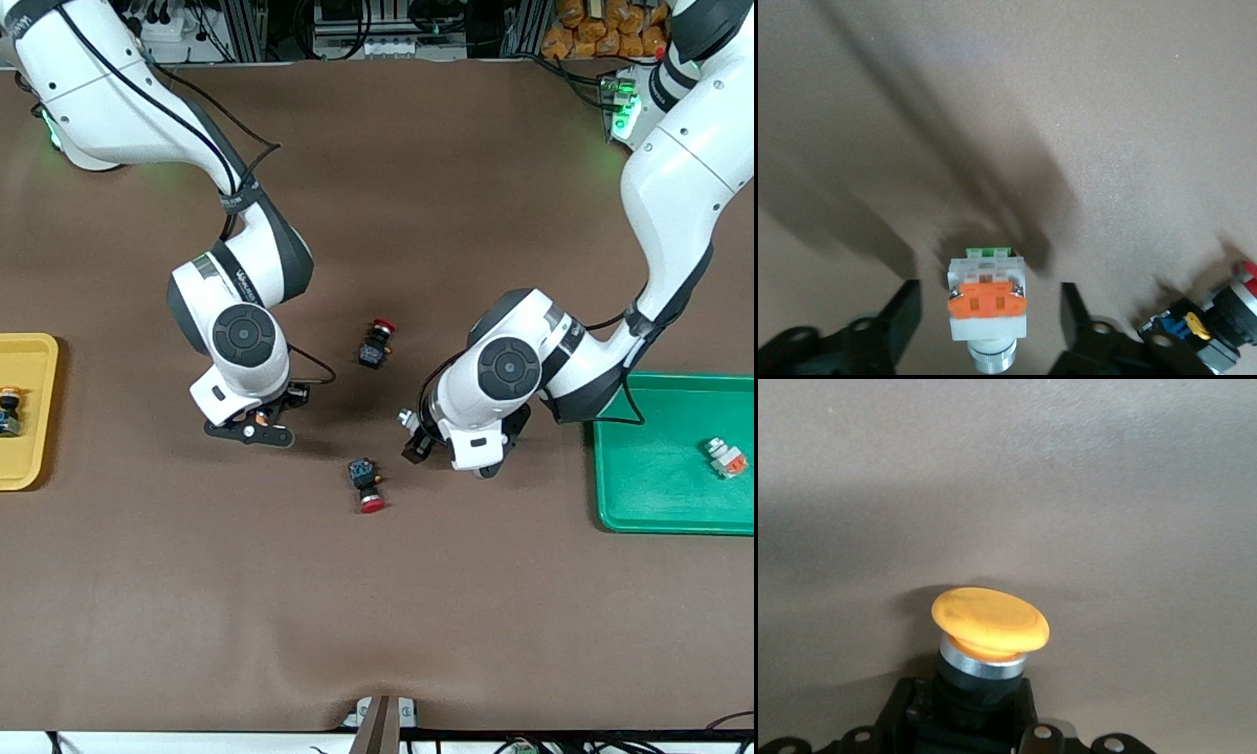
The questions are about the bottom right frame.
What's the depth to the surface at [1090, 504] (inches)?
The estimated depth of the surface at [1090, 504] from the camera is 6.2 inches.

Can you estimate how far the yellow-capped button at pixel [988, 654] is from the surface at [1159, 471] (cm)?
A straight line from the surface at [1159, 471] to the yellow-capped button at pixel [988, 654] would be 9.6 centimetres long.

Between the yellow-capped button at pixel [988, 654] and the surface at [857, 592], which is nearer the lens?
Between the surface at [857, 592] and the yellow-capped button at pixel [988, 654], the lens is nearest to the yellow-capped button at pixel [988, 654].

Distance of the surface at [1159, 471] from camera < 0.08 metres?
no

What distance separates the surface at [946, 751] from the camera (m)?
The camera sees the surface at [946, 751] at a depth of 0.133 metres.

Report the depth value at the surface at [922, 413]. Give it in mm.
The surface at [922, 413] appears at a camera distance of 139 millimetres.

